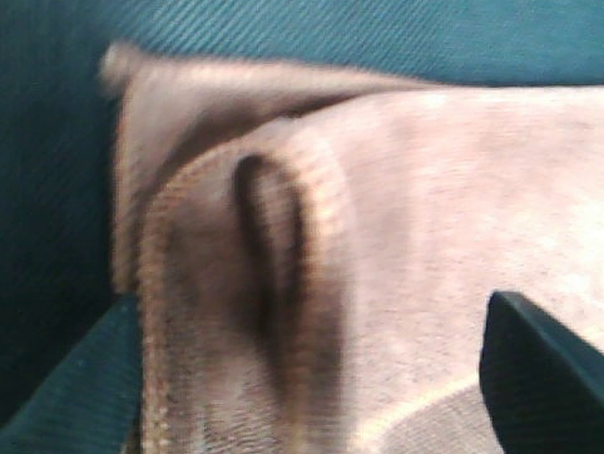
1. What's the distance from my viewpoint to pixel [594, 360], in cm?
9.2 cm
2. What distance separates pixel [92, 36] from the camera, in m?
0.128 m
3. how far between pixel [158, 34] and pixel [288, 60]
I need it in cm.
3.3 cm
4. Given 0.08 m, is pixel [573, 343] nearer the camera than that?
no
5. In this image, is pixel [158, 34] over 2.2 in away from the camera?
yes
